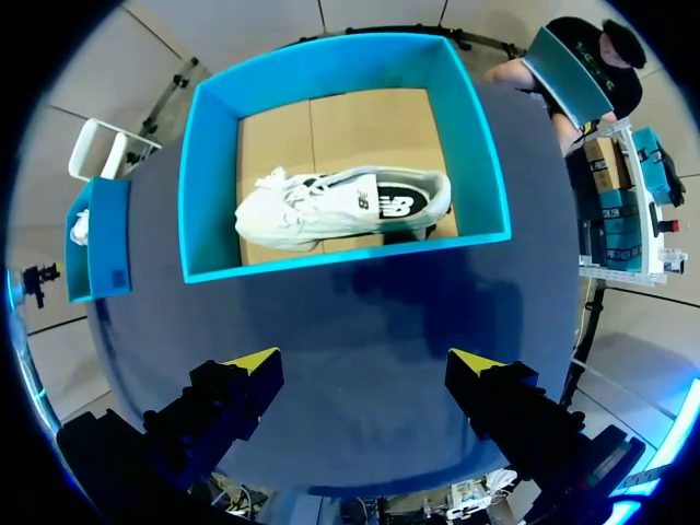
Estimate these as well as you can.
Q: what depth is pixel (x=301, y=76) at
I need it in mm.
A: 253
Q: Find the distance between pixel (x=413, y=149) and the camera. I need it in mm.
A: 329
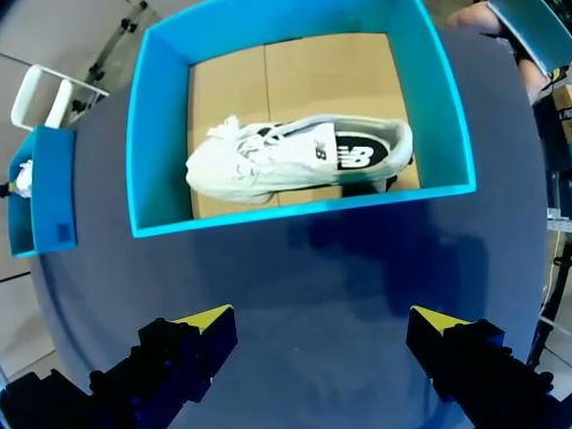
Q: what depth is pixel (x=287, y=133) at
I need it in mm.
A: 255
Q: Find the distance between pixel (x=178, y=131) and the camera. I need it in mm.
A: 348
